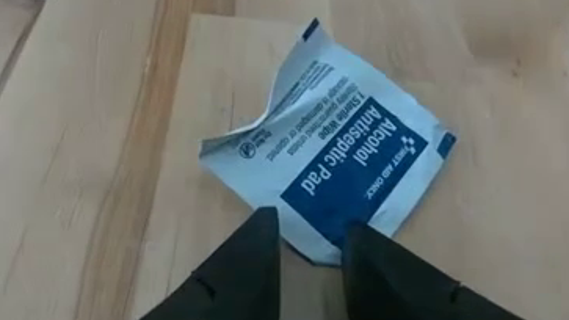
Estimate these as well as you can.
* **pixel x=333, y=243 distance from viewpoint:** 11cm
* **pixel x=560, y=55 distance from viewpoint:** 16cm
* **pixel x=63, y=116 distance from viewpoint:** 12cm
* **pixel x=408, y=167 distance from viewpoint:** 12cm
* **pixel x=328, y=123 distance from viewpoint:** 12cm
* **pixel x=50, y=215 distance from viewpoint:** 11cm
